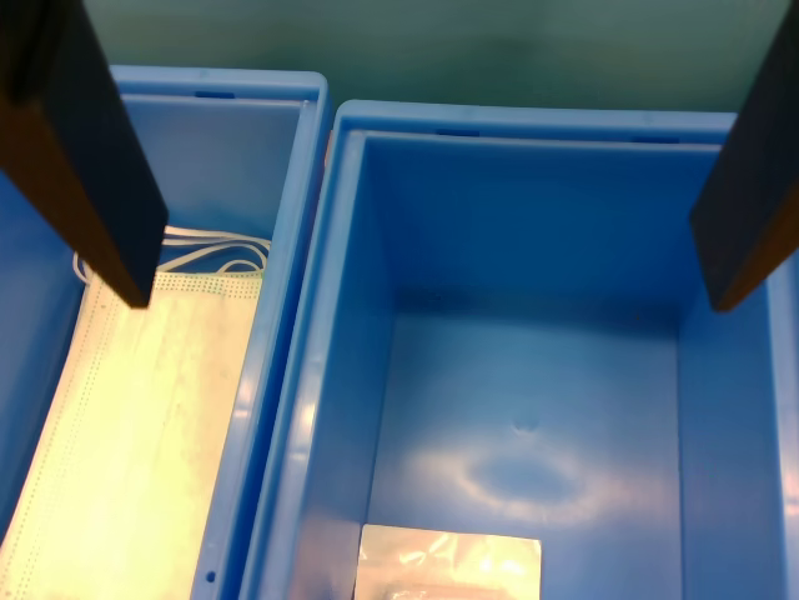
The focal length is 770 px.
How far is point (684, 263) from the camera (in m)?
0.317
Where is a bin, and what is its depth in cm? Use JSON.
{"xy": [524, 225], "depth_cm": 30.5}
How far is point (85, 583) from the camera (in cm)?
30.4
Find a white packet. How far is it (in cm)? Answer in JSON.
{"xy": [450, 564], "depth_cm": 30.4}
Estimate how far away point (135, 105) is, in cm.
28.7
